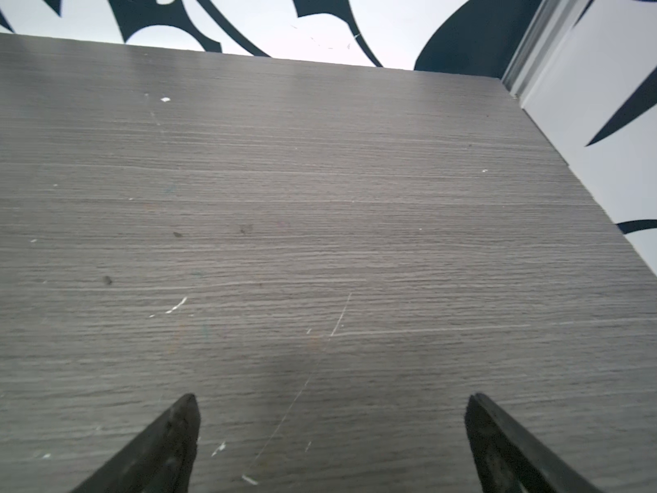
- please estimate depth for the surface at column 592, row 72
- 0.315 m
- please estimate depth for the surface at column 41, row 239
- 0.174 m
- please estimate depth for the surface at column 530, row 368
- 0.153 m
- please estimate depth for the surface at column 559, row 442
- 0.132 m
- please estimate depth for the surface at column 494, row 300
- 0.177 m
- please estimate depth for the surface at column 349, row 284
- 0.174 m
